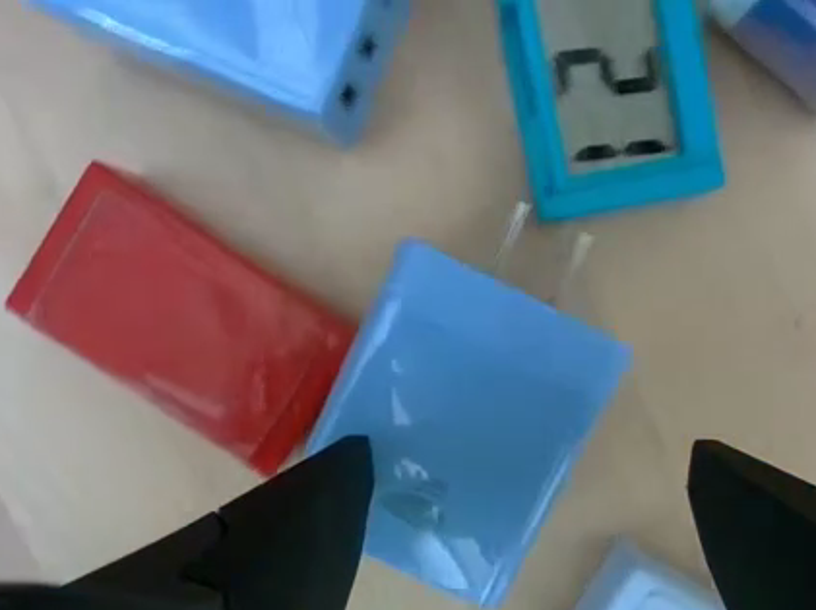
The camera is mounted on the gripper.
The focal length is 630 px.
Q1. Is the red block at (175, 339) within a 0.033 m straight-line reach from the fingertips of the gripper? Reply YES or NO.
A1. NO.

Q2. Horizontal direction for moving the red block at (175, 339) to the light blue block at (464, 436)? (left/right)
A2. Right.

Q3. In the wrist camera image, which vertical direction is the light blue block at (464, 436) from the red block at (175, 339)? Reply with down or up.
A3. Down.

